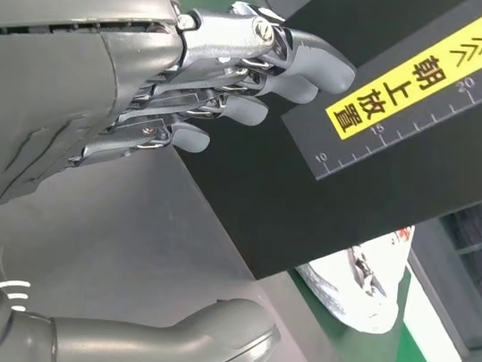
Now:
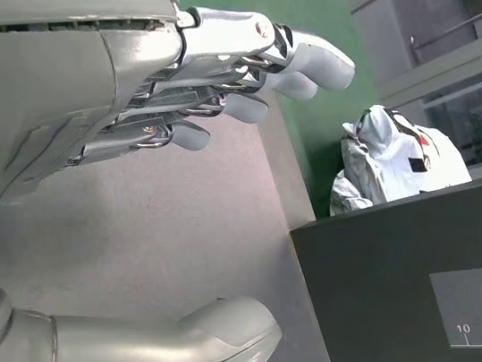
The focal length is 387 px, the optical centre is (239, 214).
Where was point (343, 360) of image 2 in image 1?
[240, 232]
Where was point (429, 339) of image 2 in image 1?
[299, 179]
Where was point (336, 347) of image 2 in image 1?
[231, 221]
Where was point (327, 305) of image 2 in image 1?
[212, 183]
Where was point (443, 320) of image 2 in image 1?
[303, 157]
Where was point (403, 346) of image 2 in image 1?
[281, 196]
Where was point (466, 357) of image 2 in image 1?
[331, 185]
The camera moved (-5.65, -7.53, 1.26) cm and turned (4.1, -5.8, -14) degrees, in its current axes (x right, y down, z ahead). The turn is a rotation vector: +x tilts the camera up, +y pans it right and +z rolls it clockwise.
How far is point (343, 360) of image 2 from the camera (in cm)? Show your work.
In image 1: (240, 232)
Lens distortion: small
Without the rotation = (240, 232) rotated by (-4.1, 5.8, 14) degrees = (271, 264)
Shift in y = 264 - 360 = -96 px
Pixels from centre = 264 - 214 = 50 px
Depth = (focal length * move down - pixels from centre * move ahead) / shift = (387 * (-7.53) - 50 * 1.26) / (-96) = (-2914.11 - 63) / (-96) = -2977.11 / (-96) = 31.0 cm
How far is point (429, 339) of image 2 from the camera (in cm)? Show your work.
In image 1: (299, 179)
Lens distortion: small
Without the rotation = (299, 179) rotated by (-4.1, 5.8, 14) degrees = (343, 227)
Shift in y = 227 - 339 = -112 px
Pixels from centre = 227 - 214 = 13 px
Depth = (focal length * move down - pixels from centre * move ahead) / shift = (387 * (-7.53) - 13 * 1.26) / (-112) = (-2914.11 - 16.38) / (-112) = -2930.49 / (-112) = 26.2 cm
